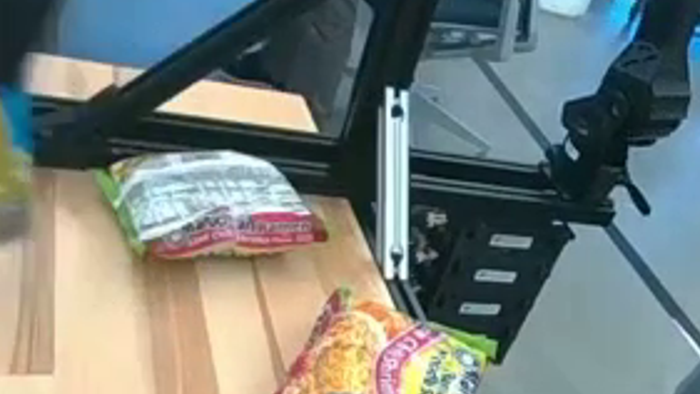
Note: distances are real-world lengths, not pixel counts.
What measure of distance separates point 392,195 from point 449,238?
0.462 ft

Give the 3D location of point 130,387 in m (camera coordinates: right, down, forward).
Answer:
(-0.124, 0.109, 0.465)

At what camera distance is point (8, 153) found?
30.3 cm

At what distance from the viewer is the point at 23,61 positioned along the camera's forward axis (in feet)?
0.957

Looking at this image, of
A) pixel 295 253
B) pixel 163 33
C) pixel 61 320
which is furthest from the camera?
pixel 163 33

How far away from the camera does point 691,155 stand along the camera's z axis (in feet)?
11.978

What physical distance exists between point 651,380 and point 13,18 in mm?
2106

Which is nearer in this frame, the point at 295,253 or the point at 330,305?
the point at 330,305

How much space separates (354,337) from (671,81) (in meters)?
0.406

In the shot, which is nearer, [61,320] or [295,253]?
[61,320]

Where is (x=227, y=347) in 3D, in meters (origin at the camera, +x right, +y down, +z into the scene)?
(-0.076, 0.096, 0.514)

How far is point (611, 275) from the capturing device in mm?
2518

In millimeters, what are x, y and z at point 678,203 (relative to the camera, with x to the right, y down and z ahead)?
(1327, 20, 3157)

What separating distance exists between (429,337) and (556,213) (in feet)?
1.038

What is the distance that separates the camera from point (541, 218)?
774 mm

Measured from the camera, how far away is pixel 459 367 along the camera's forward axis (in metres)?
0.493

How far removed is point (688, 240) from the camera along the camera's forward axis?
2894 mm

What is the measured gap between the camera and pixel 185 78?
0.618 meters

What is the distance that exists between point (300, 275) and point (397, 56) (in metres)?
0.186

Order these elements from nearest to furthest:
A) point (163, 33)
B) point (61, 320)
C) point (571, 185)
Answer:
point (61, 320) → point (571, 185) → point (163, 33)

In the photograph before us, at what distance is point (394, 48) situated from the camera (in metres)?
0.637

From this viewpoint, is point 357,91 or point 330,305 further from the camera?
point 357,91

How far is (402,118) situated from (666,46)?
255mm
